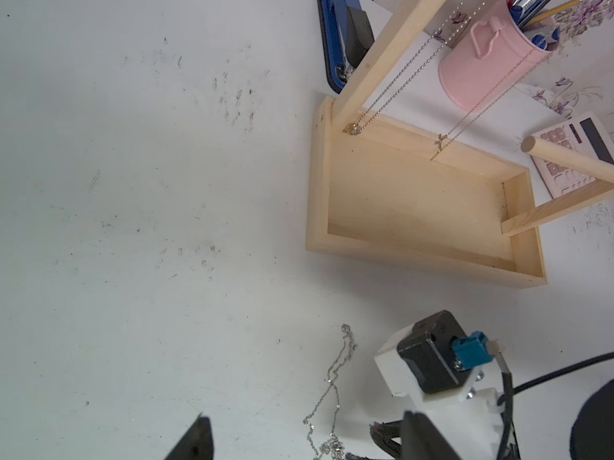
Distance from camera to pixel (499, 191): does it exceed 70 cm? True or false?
False.

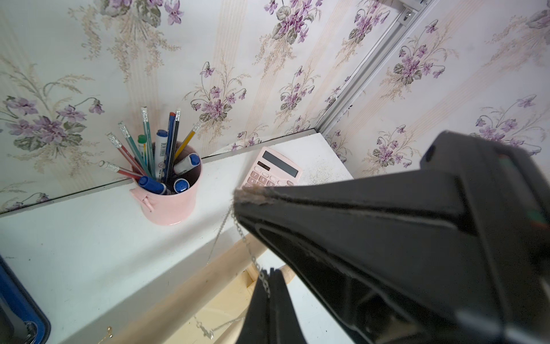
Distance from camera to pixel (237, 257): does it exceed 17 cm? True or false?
False.

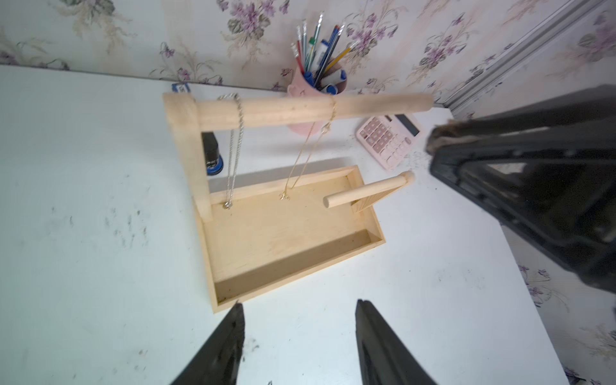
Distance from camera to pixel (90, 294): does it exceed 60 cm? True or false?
False.

